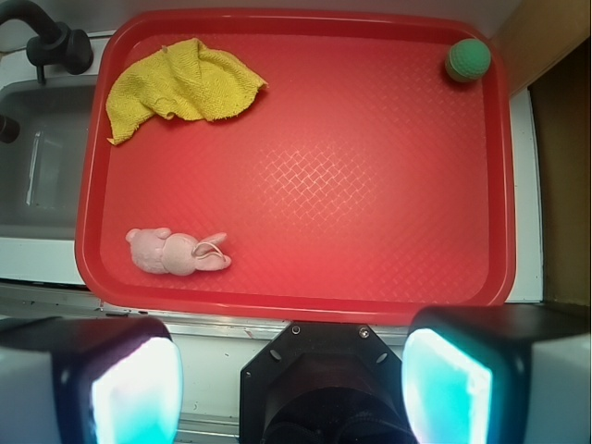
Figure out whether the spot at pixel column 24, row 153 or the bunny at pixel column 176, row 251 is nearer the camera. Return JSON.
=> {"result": "bunny at pixel column 176, row 251"}
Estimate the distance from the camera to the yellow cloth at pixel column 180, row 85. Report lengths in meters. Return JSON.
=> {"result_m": 0.291}
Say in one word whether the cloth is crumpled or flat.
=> Crumpled
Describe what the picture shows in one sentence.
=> A red tray next to a sink holds a yellow cloth, a green ball and a pink plush-like toy, with parts of a gripper visible at the bottom edge.
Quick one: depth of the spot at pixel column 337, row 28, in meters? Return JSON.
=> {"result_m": 0.302}
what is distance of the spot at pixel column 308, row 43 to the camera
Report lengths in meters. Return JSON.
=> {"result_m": 0.308}
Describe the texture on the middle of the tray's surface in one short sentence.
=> It has a fine crisscross, diamond-like textured pattern.
